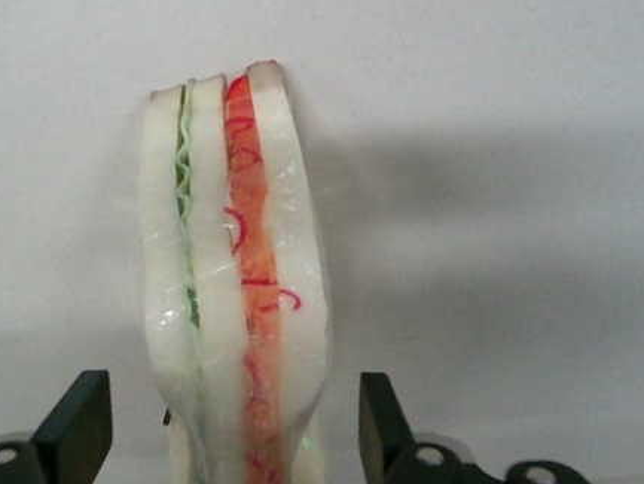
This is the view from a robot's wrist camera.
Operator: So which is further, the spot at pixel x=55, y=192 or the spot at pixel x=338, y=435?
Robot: The spot at pixel x=338, y=435
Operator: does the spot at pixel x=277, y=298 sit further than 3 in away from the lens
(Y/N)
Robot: Y
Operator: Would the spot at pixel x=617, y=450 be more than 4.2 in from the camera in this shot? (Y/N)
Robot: Y
